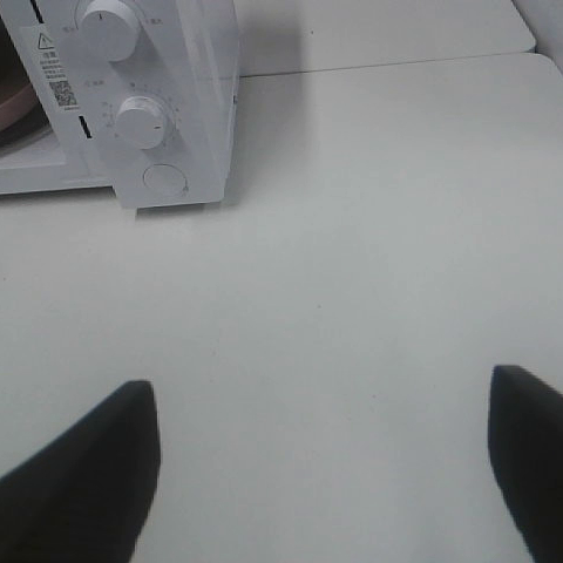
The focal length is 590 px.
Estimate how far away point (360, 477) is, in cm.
35.7
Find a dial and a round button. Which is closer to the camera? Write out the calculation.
Dial: at (142, 117), depth ≈ 43.7 cm
Round button: at (163, 178), depth ≈ 49.9 cm
Depths: 43.7 < 49.9
Closer to the camera: dial
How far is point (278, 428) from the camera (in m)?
0.382
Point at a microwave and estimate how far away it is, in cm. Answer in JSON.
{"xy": [67, 94], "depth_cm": 43.7}
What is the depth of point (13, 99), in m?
0.554
